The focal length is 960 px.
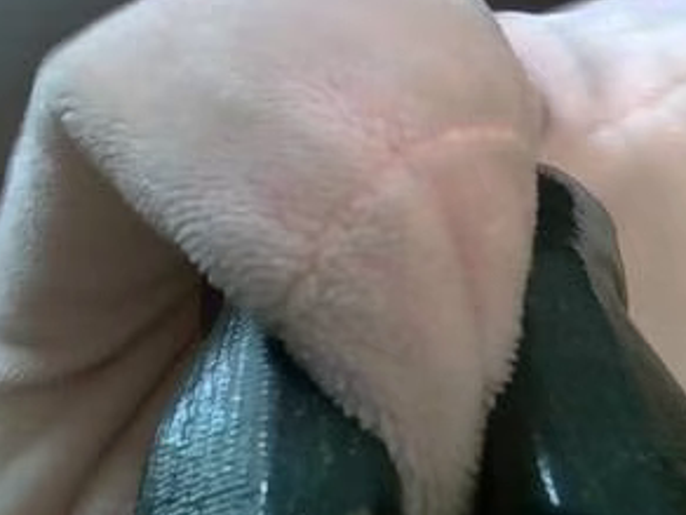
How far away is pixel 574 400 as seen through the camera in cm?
5.8

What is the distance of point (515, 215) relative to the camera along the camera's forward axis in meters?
0.065

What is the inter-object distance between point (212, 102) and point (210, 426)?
21 mm

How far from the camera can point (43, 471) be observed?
9.9cm

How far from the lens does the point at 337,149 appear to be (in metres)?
0.060

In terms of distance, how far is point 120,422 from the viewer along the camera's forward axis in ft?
0.324

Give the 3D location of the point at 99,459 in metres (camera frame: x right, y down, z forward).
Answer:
(-0.025, 0.020, 0.100)

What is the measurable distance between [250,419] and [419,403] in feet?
0.033

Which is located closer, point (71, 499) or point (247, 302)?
point (247, 302)

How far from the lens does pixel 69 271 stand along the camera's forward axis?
0.084 metres

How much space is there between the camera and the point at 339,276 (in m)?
0.057

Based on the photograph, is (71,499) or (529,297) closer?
(529,297)

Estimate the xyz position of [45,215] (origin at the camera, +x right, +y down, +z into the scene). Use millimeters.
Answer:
(-25, -4, 79)

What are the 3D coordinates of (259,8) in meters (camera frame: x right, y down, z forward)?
(-0.006, -0.018, 0.069)

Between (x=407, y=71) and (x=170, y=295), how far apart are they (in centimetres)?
3.3

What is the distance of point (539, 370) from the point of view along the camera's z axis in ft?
0.196

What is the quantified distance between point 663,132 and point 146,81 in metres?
0.067

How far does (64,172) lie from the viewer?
75 mm

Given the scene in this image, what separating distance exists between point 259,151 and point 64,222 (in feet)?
0.084

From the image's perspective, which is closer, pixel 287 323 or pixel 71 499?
pixel 287 323
